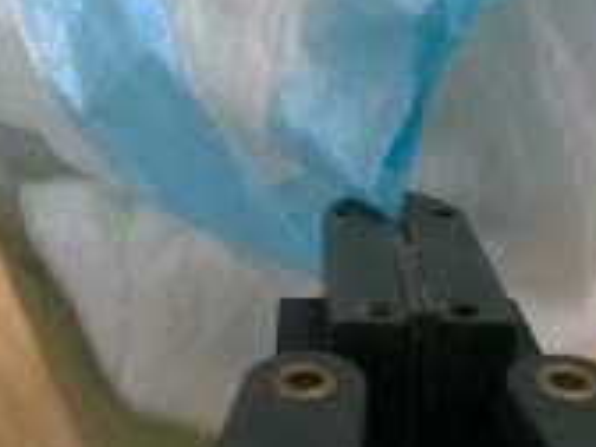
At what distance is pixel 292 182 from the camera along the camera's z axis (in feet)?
0.398

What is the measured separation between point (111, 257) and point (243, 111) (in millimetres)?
36

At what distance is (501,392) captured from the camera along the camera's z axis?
72mm

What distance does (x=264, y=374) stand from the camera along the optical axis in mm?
72

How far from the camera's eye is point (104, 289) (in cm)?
13.6

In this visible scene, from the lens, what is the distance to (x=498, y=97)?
0.133m

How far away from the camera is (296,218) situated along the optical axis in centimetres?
11.9

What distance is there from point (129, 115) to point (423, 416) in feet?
0.217

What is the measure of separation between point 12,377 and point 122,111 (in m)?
0.341

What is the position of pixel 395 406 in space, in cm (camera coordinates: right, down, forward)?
(1.0, 1.9, 8.0)

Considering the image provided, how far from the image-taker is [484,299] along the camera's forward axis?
0.267 ft

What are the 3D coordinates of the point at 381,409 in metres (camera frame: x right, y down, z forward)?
(0.009, 0.019, 0.080)

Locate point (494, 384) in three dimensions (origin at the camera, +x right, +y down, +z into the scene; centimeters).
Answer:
(2.0, 1.6, 7.8)

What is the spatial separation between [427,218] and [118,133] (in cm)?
5.0

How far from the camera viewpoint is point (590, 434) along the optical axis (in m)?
0.063

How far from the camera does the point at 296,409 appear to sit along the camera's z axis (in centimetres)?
6.7
